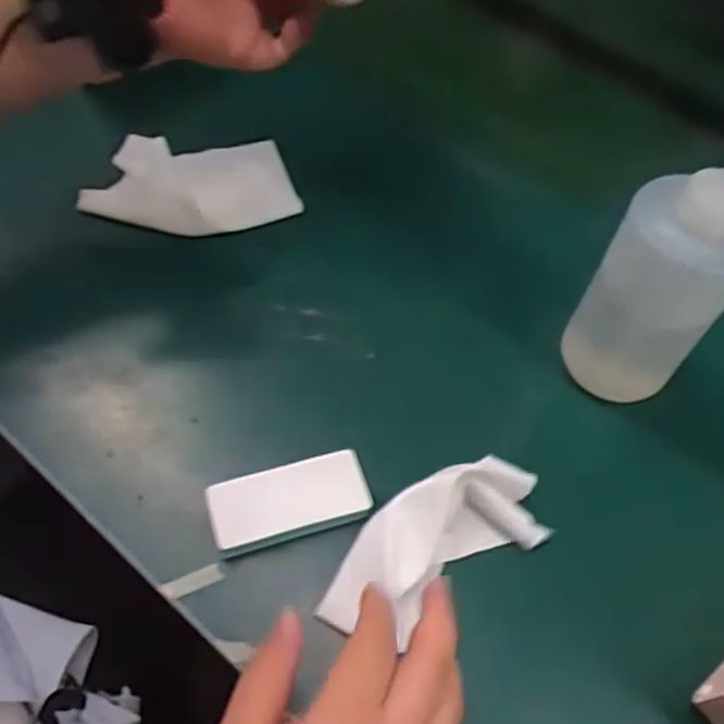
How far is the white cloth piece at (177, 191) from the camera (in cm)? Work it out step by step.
Opposite edges: (77, 193), (302, 202)
Physical size ~ 17.7 cm
Apparent size = sqrt((302 - 77)**2 + (202 - 193)**2) = 225 px
Focal length ~ 730 px
Distance from the camera = focal length * physical size / apparent size = 730 * 17.7 / 225 = 57.4 cm
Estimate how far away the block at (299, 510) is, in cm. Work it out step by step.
Opposite edges: (210, 524), (366, 480)
Physical size ~ 9.7 cm
Apparent size = sqrt((366 - 210)**2 + (524 - 480)**2) = 162 px
Distance from the camera = focal length * physical size / apparent size = 730 * 9.7 / 162 = 43.7 cm
